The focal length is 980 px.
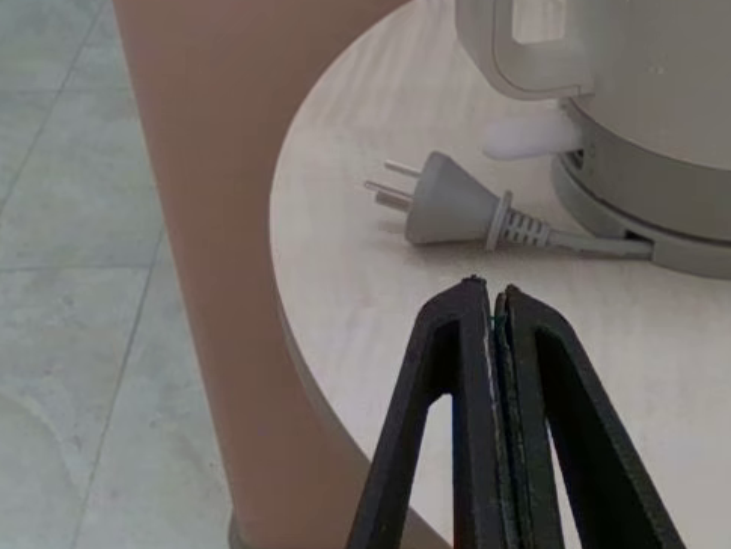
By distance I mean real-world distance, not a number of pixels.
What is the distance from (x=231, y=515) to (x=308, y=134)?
2.634 feet

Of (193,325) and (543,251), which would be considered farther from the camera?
(193,325)

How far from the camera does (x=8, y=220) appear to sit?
5.886ft

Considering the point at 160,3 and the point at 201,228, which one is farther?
the point at 201,228

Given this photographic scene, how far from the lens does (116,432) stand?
1.381 meters

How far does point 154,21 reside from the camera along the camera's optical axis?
76.1 centimetres

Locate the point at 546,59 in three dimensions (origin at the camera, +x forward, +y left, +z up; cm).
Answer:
(37.3, -6.8, 7.9)

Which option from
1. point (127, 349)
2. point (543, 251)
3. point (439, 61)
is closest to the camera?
point (543, 251)

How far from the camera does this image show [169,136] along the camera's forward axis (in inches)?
32.19

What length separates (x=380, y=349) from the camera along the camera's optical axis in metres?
0.365

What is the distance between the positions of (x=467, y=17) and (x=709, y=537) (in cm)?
19.8

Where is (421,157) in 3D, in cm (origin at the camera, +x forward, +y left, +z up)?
(45.8, -2.6, 5.3)

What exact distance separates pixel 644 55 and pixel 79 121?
1840 mm

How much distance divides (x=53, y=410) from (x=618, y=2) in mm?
1227

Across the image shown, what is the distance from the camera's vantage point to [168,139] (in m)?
0.819

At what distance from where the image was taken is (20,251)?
171.9 cm

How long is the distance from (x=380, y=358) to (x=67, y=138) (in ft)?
5.802

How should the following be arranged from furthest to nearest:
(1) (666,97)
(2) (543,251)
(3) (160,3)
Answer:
(3) (160,3) → (2) (543,251) → (1) (666,97)

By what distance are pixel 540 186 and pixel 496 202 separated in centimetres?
4.6

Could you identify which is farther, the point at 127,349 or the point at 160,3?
the point at 127,349

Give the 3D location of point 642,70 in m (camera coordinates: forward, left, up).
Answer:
(0.358, -0.100, 0.073)

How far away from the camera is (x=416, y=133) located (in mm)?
474

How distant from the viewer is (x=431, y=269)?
39.9cm
